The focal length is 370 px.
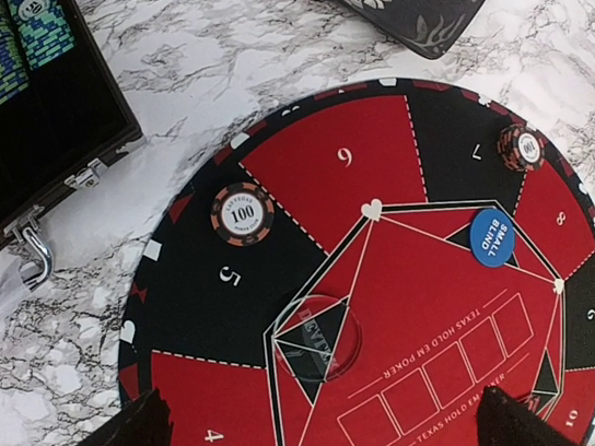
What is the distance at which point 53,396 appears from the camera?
0.691 feet

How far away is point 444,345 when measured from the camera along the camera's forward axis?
0.847ft

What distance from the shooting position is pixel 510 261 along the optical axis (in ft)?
0.905

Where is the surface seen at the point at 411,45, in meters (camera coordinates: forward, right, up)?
(0.258, 0.088, 0.140)

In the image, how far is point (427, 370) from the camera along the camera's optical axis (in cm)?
25.4

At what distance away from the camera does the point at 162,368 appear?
225 mm

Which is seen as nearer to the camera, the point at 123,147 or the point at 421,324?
the point at 123,147

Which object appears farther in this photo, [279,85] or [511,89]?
[511,89]

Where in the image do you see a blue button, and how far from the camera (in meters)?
[491,236], 0.271 meters

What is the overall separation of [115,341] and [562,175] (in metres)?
0.414

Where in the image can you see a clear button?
(318, 338)

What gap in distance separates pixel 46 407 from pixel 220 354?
146 millimetres

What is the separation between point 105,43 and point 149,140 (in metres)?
0.097

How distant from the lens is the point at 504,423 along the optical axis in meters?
0.072

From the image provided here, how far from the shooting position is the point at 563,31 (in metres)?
0.334

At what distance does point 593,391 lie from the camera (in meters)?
0.281

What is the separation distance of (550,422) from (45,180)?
1.544ft

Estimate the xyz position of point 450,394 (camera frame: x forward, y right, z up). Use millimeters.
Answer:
(255, 120, -137)

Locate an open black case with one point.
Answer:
[66, 128]
